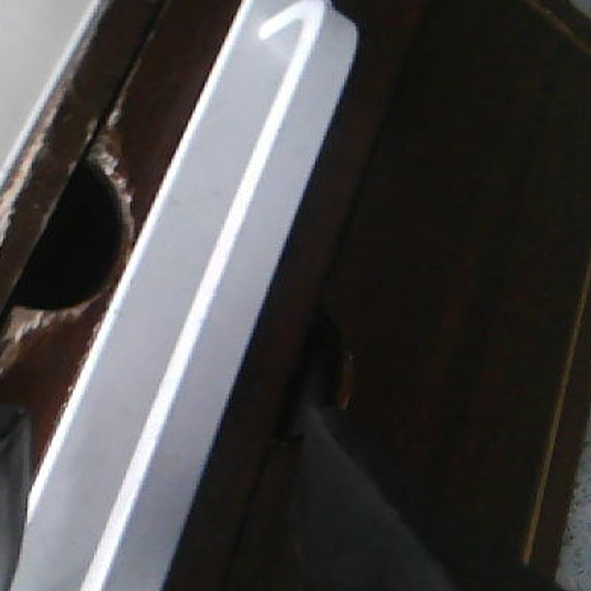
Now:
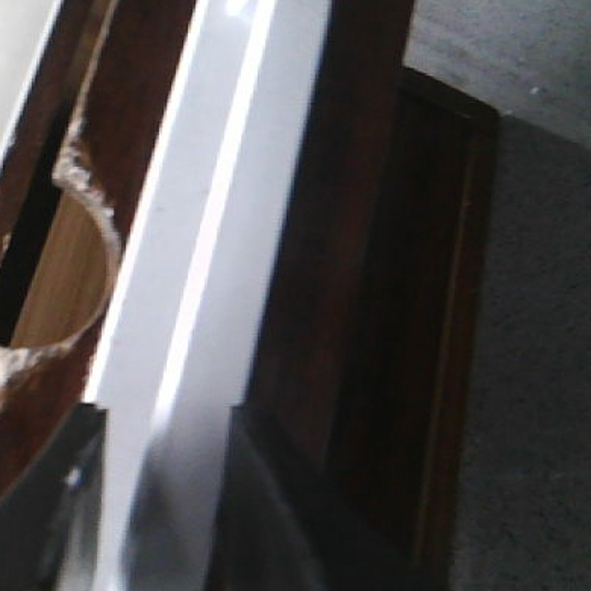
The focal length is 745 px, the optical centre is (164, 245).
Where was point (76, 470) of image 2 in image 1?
on the gripper
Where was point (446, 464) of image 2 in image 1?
[552, 502]
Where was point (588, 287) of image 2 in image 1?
out of view
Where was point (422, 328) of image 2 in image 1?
[550, 335]
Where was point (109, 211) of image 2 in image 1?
moved
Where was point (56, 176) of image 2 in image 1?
moved
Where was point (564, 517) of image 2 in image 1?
out of view
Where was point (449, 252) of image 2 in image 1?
out of view
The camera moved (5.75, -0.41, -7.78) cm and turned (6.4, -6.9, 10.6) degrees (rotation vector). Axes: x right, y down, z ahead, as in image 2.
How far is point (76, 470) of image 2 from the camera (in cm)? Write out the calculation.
Same point in image 1: it moves with the camera, so can't triangulate
Depth ≈ 9.3 cm
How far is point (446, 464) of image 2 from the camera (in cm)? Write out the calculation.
Same point in image 1: (552, 502)
Lens distortion: small
Without the rotation = (552, 502) rotated by (-6.4, 6.9, -10.6) degrees = (750, 528)
Parallax in x = 750 - 446 = 304 px
Pixels from centre = 750 - 164 = 586 px
Depth = (focal length × move right - pixels from centre × move ahead) / parallax = (745 × 5.75 - 586 × (-7.78)) / 304 = (4283.75 - (-4559.08)) / 304 = 8842.83 / 304 = 29.1 cm
